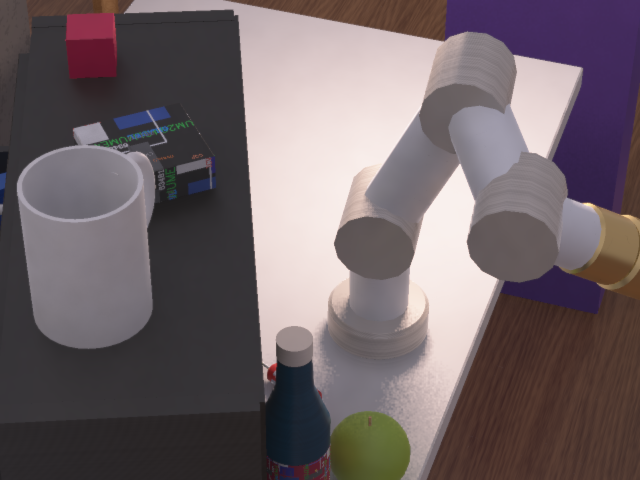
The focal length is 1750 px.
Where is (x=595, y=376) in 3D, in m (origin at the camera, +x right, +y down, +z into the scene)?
(0.420, 0.208, 2.673)

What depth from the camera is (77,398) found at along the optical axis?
1.09 metres

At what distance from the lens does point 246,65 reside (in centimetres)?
211.1

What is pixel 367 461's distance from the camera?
153.9 centimetres

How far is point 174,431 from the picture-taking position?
3.560 feet

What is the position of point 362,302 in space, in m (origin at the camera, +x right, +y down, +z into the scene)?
(0.041, 0.061, 1.701)

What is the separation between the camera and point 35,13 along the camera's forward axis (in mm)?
3453

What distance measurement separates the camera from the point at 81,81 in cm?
135.2

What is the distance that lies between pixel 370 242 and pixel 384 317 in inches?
4.19

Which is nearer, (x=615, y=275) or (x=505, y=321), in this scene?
(x=615, y=275)

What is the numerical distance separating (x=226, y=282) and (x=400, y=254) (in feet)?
1.58

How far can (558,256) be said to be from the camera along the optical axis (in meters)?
1.49

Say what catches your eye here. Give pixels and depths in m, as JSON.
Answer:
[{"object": "bottle", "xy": [296, 413], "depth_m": 1.429}]

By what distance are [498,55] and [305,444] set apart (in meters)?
0.39

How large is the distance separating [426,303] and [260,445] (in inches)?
25.68

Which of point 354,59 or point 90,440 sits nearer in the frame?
point 90,440

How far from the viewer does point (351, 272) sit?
1.70m
